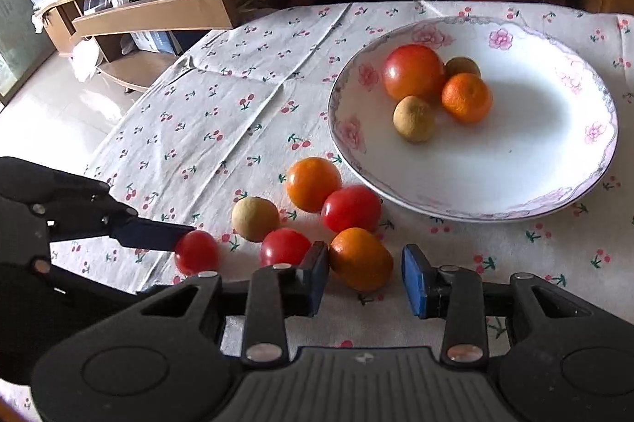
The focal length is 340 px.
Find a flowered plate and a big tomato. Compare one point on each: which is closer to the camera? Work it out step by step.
Flowered plate: at (567, 175), depth: about 16.6 cm
Big tomato: at (413, 73), depth: about 20.7 cm
Compare the depths: 16.6 < 20.7
Closer: flowered plate
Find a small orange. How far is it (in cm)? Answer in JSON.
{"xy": [360, 258], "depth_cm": 13.4}
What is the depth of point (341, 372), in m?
0.052
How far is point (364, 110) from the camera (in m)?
0.224
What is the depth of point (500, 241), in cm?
17.2
